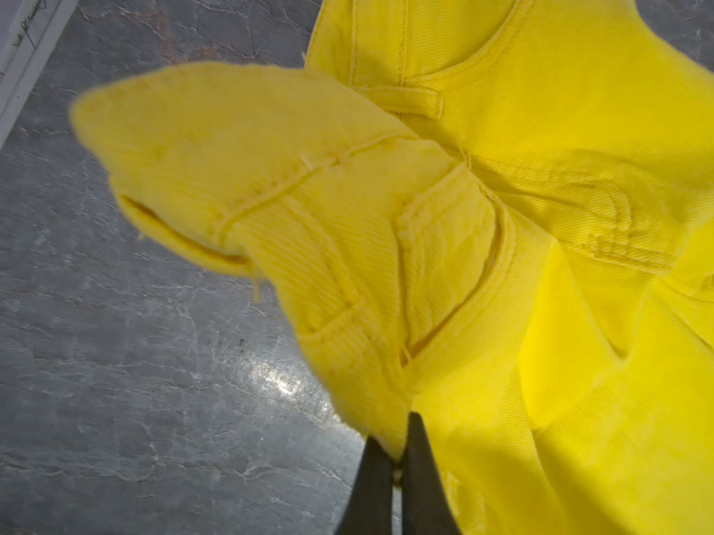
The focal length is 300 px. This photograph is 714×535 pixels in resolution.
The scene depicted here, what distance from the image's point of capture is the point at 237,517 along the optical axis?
201 mm

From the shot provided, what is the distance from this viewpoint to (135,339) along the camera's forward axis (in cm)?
19.2

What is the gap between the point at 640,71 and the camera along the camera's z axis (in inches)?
5.50

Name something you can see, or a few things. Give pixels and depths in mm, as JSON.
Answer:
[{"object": "trousers", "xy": [558, 185], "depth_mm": 162}]

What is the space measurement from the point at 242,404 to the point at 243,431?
1.6cm

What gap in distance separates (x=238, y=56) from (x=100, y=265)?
0.138m

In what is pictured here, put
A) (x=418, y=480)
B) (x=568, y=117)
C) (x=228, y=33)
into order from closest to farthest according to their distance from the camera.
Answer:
(x=418, y=480), (x=568, y=117), (x=228, y=33)

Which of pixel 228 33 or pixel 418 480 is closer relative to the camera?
pixel 418 480

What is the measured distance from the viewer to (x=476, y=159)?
0.567 ft

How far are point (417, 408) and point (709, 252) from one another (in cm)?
19.1

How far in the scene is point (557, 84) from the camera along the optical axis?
15.4 centimetres

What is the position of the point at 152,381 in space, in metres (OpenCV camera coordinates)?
(-0.120, 0.064, 0.194)

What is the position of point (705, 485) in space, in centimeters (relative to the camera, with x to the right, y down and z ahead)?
(23.6, 13.9, 18.1)

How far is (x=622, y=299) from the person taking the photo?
155mm

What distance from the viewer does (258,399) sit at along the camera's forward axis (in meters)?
0.195

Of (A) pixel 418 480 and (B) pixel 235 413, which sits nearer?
(A) pixel 418 480

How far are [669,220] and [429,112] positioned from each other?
5.53 inches

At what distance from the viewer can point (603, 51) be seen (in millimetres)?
143
